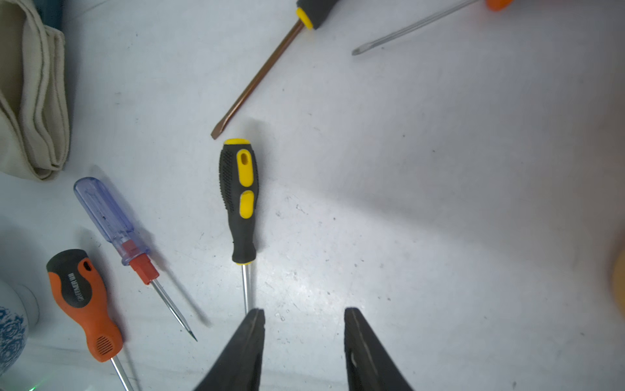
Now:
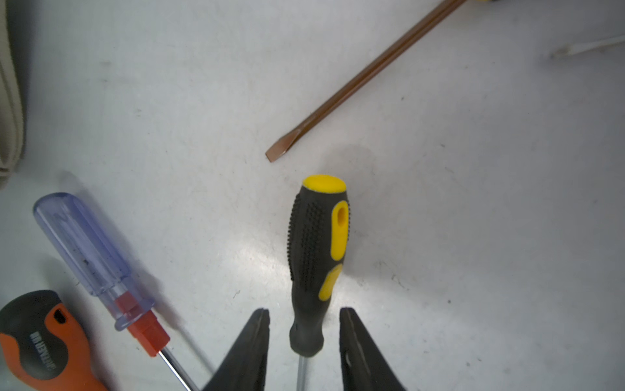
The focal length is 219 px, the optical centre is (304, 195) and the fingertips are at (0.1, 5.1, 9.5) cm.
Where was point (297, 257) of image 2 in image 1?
[223, 189]
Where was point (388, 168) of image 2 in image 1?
[282, 133]
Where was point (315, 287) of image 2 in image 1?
[235, 206]
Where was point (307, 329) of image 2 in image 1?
[239, 243]
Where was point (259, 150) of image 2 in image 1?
[207, 133]
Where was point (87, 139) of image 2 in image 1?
[106, 142]
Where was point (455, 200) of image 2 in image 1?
[324, 148]
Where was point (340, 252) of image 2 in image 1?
[248, 182]
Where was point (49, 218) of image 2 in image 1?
[83, 193]
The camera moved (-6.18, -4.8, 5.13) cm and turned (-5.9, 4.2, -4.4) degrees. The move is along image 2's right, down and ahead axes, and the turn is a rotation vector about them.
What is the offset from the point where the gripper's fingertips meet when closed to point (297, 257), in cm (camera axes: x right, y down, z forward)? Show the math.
Same point in image 1: (223, 189)
Lens distortion: small
With the camera's turn undone = (223, 189) rotated by (5.9, -4.2, 4.4) degrees = (205, 159)
Shift in y = 159 − 257 = -98 px
Pixels from centre = 159 − 195 = -36 px
Depth = (focal length × move down − pixels from centre × move ahead) / shift = (219 × (-4.8) − (-36) × 5.13) / (-98) = (-1051.2 − (-184.68)) / (-98) = -866.52 / (-98) = 8.8 cm
Right of the camera ≈ -0.3 cm
Down from the camera ≈ 2.3 cm
Offset = (right, down, depth) − fingertips = (-0.3, 2.3, 8.8) − (0.1, 5.1, 9.5) = (-0.4, -2.8, -0.7) cm
Is that point where the fingertips would close? no
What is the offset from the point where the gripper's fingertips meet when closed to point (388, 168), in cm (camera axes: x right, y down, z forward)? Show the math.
Same point in image 1: (282, 133)
Lens distortion: small
With the camera's turn undone = (282, 133) rotated by (5.9, -4.2, 4.4) degrees = (270, 105)
Shift in x = 270 − 388 = -118 px
Pixels from centre = 270 − 304 = -34 px
Depth = (focal length × move right − pixels from centre × move ahead) / shift = (219 × (-6.18) − (-34) × 5.13) / (-118) = (-1353.42 − (-174.42)) / (-118) = -1179 / (-118) = 10.0 cm
Right of the camera = (x − centre x) × depth / focal length = (388 − 304) × 10.0 / 219 = 3.8 cm
Down from the camera = (y − centre y) × depth / focal length = (168 − 195) × 10.0 / 219 = -1.2 cm
Offset = (right, down, depth) − fingertips = (3.8, -1.2, 10.0) − (0.1, 5.1, 9.5) = (3.7, -6.3, 0.5) cm
Is that point where the fingertips would close? no
